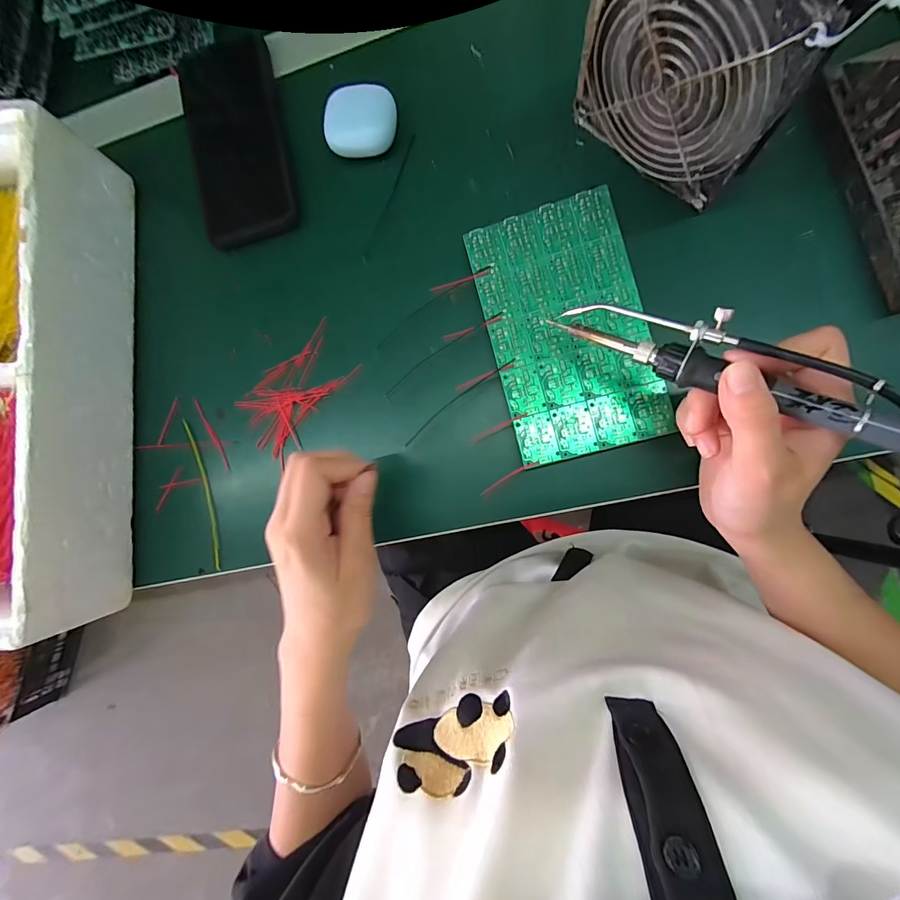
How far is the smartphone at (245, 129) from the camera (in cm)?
32.7
